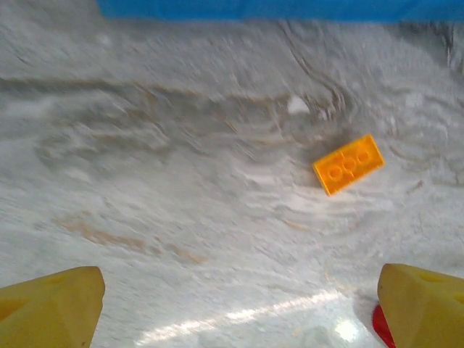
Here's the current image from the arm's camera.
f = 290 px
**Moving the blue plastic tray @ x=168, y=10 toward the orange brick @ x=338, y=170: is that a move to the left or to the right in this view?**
right

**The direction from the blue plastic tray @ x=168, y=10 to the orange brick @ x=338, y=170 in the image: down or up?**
down

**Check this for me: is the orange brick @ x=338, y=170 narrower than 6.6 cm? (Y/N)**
Y

